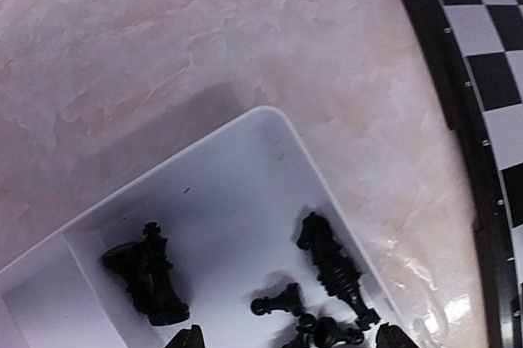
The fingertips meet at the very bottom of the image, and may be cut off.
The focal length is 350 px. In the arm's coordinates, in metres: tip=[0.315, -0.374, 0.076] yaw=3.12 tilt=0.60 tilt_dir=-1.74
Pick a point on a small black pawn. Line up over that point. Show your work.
Small black pawn: pixel (287, 302)
Spot straight below the gripper: (276, 301)
Gap right in the picture ≈ 0.005 m
Gap up in the picture ≈ -0.001 m
Picture right, in the arm's axes = (cos(yaw), sin(yaw)) = (cos(3.12), sin(3.12)) = (-1.000, 0.022)
Picture up, in the arm's axes = (-sin(yaw), cos(yaw)) = (-0.022, -1.000)
Move = gap right · picture right + gap up · picture up = 0.005 · (-1.000, 0.022) + (-0.001) · (-0.022, -1.000) = (-0.005, 0.001) m
Goal = tip + move = (0.315, -0.374) + (-0.005, 0.001) = (0.310, -0.373) m
Distance to move = √((-0.005)² + 0.001²) = 0.005 m
Lined up before moving (within 0.02 m)? 0.005 < 0.02, so yes
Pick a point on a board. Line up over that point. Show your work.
Board: pixel (509, 25)
Spot straight below the gripper: (276, 301)
Gap right in the picture ≈ 0.143 m
Gap up in the picture ≈ 0.144 m
Picture right, in the arm's axes = (cos(yaw), sin(yaw)) = (cos(3.12), sin(3.12)) = (-1.000, 0.022)
Picture up, in the arm's axes = (-sin(yaw), cos(yaw)) = (-0.022, -1.000)
Move = gap right · picture right + gap up · picture up = 0.143 · (-1.000, 0.022) + 0.144 · (-0.022, -1.000) = (-0.146, -0.141) m
Goal = tip + move = (0.315, -0.374) + (-0.146, -0.141) = (0.169, -0.515) m
Distance to move = √((-0.146)² + (-0.141)²) = 0.203 m
Lined up before moving (within 0.02 m)? 0.203 ≥ 0.02, so no
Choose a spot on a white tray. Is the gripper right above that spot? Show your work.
White tray: pixel (56, 337)
Spot straight below the gripper: (276, 301)
Gap right in the picture ≈ -0.117 m
Gap up in the picture ≈ -0.028 m
Picture right, in the arm's axes = (cos(yaw), sin(yaw)) = (cos(3.12), sin(3.12)) = (-1.000, 0.022)
Picture up, in the arm's axes = (-sin(yaw), cos(yaw)) = (-0.022, -1.000)
Move = gap right · picture right + gap up · picture up = -0.117 · (-1.000, 0.022) + (-0.028) · (-0.022, -1.000) = (0.118, 0.025) m
Goal = tip + move = (0.315, -0.374) + (0.118, 0.025) = (0.433, -0.349) m
Distance to move = √(0.118² + 0.025²) = 0.121 m
Lined up (within 0.02 m)? 0.121 ≥ 0.02, so no
